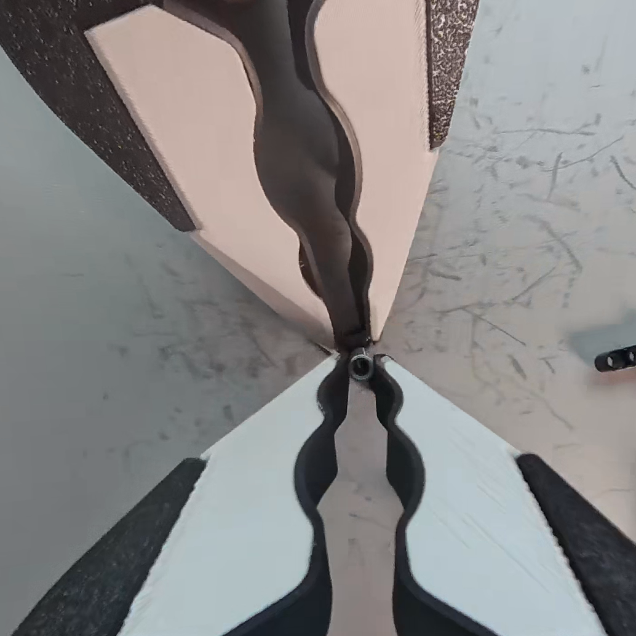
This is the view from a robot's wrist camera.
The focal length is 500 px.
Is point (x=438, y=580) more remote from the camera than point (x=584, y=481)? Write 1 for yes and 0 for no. 0
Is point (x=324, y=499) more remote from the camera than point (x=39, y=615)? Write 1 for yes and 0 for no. 1
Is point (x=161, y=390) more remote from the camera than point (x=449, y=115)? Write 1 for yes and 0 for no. 1
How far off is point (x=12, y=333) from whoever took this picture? approx. 18.0 cm
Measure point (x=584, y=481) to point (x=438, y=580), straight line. approx. 13.1 cm
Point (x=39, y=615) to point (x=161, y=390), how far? approx. 11.3 cm
